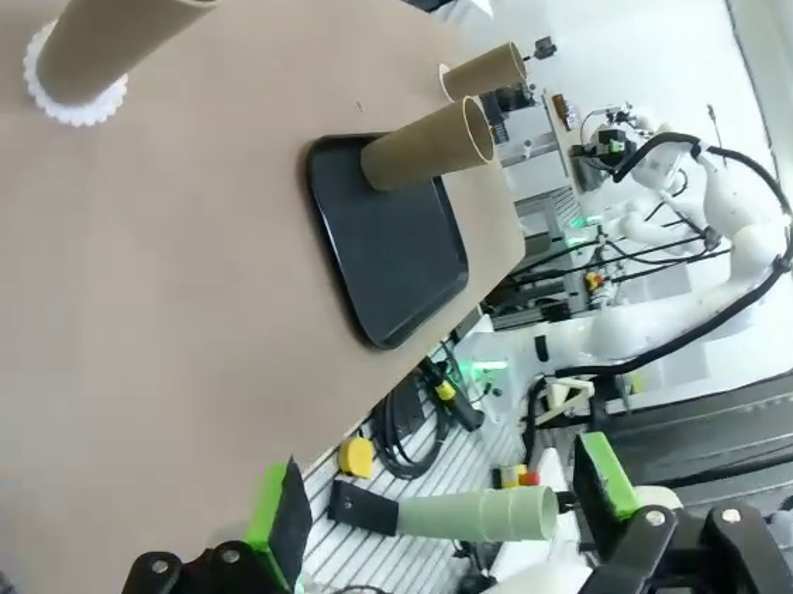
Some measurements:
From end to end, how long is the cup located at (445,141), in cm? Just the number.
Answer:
17.1
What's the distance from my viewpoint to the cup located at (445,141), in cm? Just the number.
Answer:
58.4
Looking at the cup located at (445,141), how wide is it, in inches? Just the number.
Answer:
2.8
